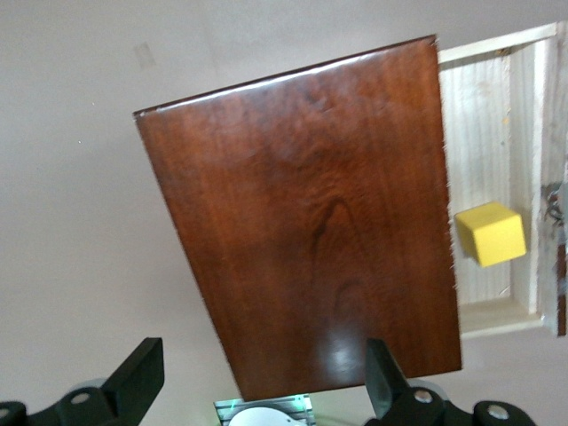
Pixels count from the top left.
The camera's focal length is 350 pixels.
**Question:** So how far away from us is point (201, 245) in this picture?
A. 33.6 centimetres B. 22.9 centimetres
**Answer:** A

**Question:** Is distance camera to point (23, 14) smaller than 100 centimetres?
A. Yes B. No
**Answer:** A

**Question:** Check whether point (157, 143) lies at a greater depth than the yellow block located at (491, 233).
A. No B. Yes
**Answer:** A

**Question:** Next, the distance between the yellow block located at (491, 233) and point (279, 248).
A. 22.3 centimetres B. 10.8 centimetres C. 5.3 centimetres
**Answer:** A

